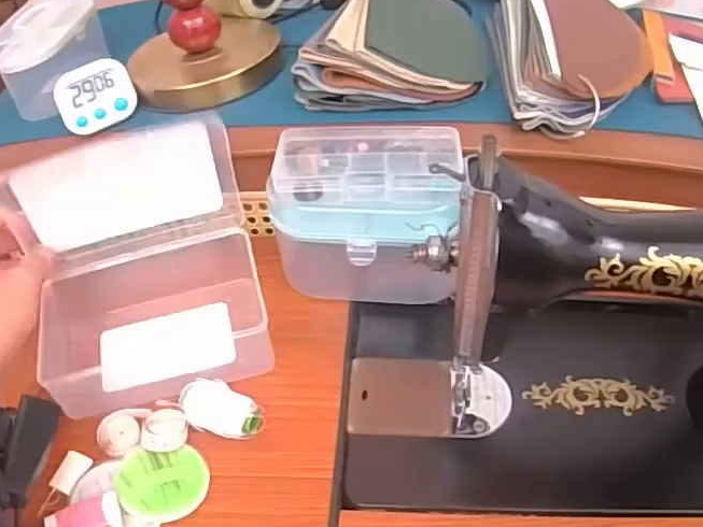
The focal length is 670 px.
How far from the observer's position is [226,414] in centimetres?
43.4

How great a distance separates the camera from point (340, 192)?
18.07 inches

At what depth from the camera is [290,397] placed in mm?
465

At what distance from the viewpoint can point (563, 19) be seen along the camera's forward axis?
540 millimetres

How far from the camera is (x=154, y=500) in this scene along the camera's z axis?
15.77 inches

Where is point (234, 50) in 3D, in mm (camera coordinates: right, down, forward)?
(-103, -205, 602)

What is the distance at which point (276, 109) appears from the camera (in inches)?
22.23

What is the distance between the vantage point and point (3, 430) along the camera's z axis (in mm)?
360

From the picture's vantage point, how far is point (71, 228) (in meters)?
0.485

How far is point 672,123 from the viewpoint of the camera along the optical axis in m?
0.518

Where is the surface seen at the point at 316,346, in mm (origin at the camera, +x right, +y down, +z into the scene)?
(-26, 62, 494)

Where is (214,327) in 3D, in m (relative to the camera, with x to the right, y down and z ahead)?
(-0.107, 0.049, 0.512)
